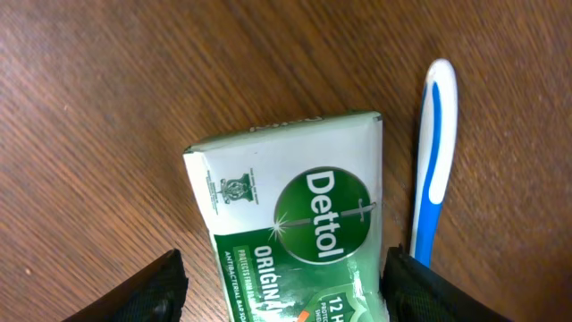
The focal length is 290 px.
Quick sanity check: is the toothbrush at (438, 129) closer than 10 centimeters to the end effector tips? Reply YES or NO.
YES
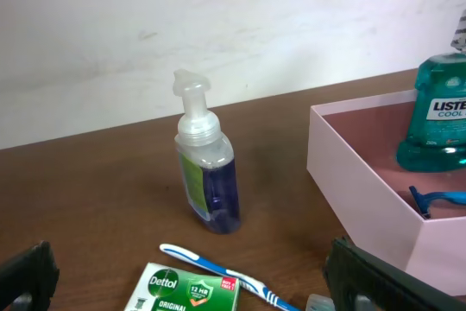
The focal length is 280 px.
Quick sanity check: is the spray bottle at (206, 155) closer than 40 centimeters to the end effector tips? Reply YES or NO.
YES
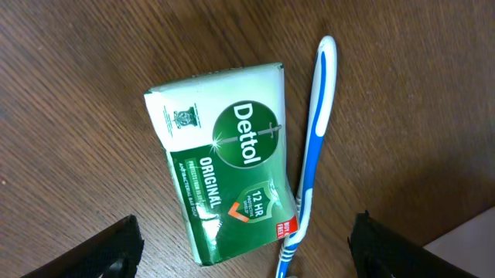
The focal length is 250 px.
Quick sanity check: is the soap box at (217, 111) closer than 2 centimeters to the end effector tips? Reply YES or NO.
NO
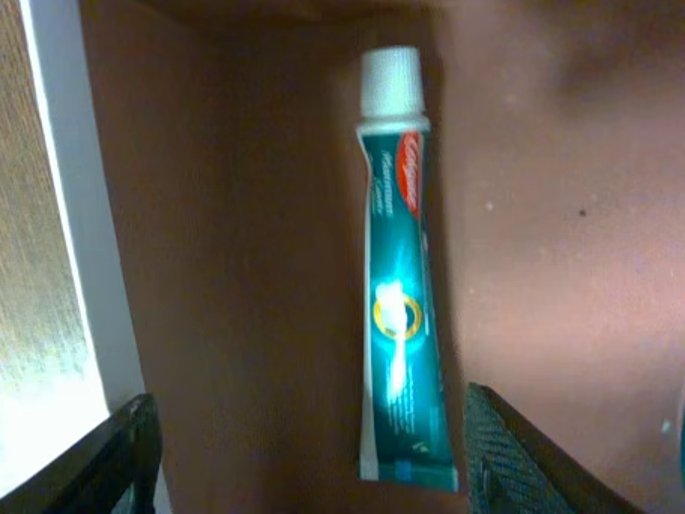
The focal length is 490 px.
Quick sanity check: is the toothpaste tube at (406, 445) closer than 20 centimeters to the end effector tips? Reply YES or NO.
YES
